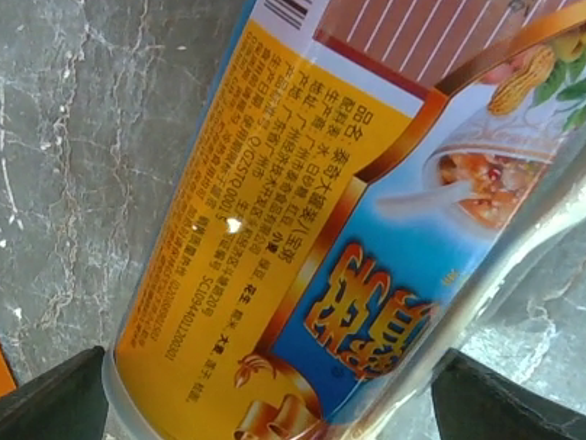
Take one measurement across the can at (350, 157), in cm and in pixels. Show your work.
Real size ≈ 5.5 cm
Edges: (223, 67), (486, 253)
Size in the image = √((486 - 223)² + (253 - 67)²) = 322 px
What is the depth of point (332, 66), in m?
0.086
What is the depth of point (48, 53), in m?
0.161
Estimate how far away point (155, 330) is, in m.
0.111
